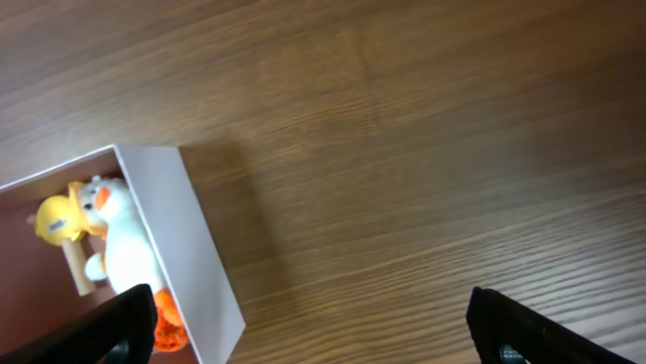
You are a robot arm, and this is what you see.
Question: how far is it the box at pixel (192, 243) to the point at (226, 86)
Report lengths in millimeters. Answer in a sentence.
Answer: It comes to 148 millimeters.

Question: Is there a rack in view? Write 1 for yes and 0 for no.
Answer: 0

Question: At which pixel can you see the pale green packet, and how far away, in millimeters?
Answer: No pale green packet in view, so I can't say.

Question: What is the depth value of the point at (175, 172) (millimeters)? Answer in a sentence.
Answer: It's about 298 millimeters away.

